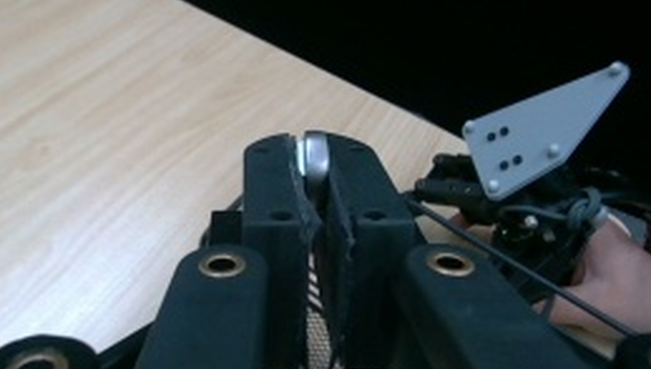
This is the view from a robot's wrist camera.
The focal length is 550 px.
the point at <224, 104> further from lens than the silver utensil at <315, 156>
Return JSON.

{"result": true}

